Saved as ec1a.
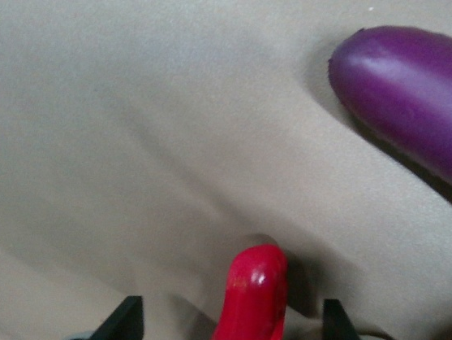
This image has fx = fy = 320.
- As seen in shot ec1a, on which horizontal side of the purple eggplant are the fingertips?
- left
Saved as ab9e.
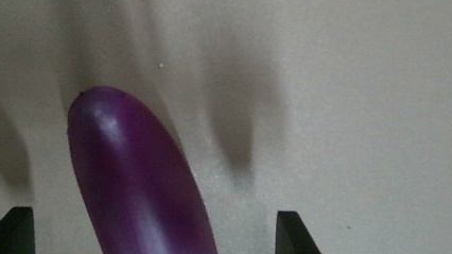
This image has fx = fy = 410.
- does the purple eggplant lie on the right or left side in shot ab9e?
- left
